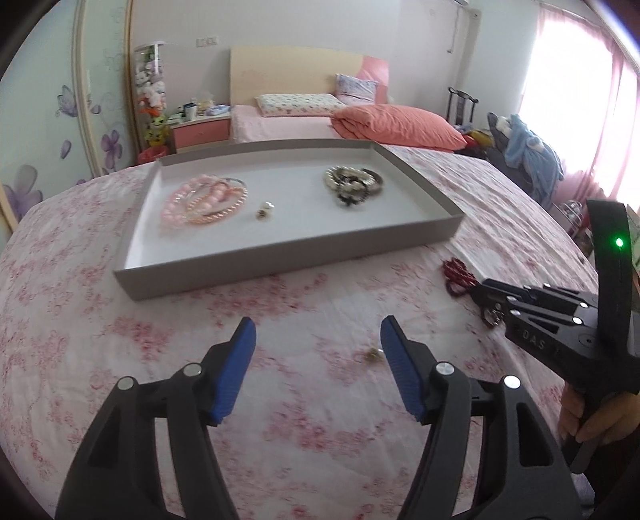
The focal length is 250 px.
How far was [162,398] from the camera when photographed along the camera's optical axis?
61mm

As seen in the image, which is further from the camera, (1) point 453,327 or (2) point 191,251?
(2) point 191,251

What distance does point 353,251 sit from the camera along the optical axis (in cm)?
19.9

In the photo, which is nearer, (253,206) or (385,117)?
(253,206)

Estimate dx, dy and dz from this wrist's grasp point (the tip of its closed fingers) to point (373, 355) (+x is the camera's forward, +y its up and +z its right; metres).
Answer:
(0.020, -0.027, 0.036)

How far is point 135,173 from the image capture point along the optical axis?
294 mm

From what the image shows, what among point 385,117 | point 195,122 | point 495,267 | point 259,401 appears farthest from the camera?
point 195,122

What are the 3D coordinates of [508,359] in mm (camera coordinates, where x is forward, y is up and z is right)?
(150, -83, 161)

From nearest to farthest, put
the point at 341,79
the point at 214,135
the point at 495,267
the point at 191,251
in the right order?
the point at 191,251, the point at 495,267, the point at 214,135, the point at 341,79

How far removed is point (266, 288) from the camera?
180 millimetres

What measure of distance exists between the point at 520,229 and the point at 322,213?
333mm

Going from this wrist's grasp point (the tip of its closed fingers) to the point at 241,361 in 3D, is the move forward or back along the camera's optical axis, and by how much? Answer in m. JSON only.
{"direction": "back", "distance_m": 0.039}

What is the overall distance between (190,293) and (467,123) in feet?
10.016

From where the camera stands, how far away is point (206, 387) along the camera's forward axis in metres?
0.068

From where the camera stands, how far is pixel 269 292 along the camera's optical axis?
0.583 feet

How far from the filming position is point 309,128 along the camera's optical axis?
4.489ft

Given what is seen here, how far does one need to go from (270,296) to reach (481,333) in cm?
17.6

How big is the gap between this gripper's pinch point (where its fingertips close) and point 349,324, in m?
0.043

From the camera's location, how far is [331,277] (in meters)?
0.194

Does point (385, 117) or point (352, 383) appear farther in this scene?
point (385, 117)

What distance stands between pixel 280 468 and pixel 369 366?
85 millimetres

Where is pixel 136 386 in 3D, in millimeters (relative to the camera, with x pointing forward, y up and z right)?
(58, -42, -62)

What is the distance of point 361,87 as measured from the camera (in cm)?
178.9

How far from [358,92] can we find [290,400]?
7.675 feet

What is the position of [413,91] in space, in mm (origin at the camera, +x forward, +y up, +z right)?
(2121, 1907, 1059)

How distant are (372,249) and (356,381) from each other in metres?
0.111

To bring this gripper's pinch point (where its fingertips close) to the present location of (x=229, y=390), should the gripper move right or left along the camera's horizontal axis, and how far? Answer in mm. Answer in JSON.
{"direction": "left", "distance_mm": 31}
